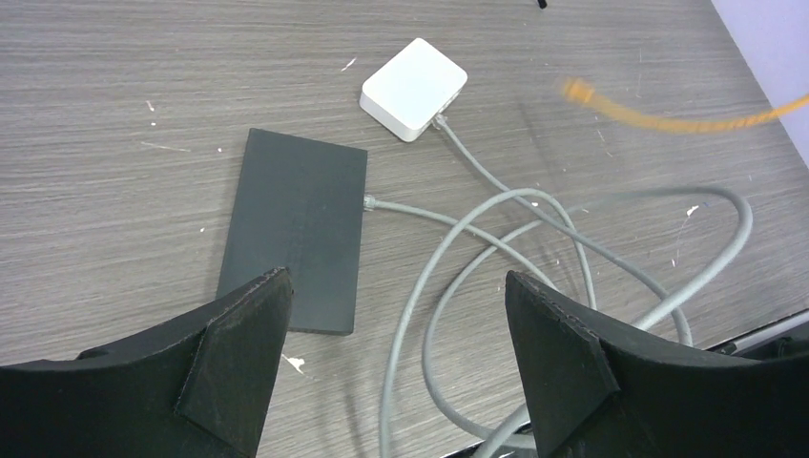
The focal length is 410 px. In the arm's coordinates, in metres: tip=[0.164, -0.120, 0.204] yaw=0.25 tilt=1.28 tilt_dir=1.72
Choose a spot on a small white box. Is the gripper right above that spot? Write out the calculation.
Small white box: at (417, 83)
Spot straight below the gripper: (322, 345)
Gap right in the image ≈ 0.070 m
Gap up in the image ≈ 0.250 m
Image right, in the arm's axes = (cos(yaw), sin(yaw)) = (cos(0.25), sin(0.25)) = (0.969, 0.247)
Image up, in the arm's axes = (-sin(yaw), cos(yaw)) = (-0.247, 0.969)
Move = gap right * image right + gap up * image up = 0.070 * (0.969, 0.247) + 0.250 * (-0.247, 0.969) = (0.006, 0.260) m
Goal = tip + move = (0.164, -0.120) + (0.006, 0.260) = (0.170, 0.140) m
Distance to move = sqrt(0.006^2 + 0.260^2) = 0.260 m
Lined up (within 0.02 m)? 0.260 >= 0.02, so no
